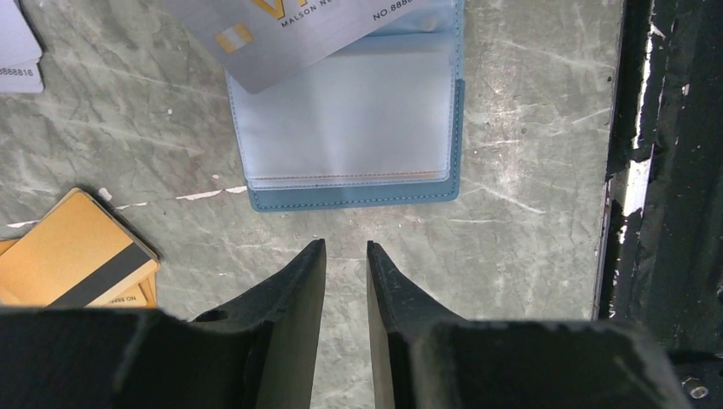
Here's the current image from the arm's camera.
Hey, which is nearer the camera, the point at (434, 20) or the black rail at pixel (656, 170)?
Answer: point at (434, 20)
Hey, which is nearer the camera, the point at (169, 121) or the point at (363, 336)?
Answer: point at (169, 121)
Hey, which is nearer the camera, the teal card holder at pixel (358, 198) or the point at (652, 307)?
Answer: teal card holder at pixel (358, 198)
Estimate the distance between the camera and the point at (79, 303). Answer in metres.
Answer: 0.213
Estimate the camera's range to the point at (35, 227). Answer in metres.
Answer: 0.193
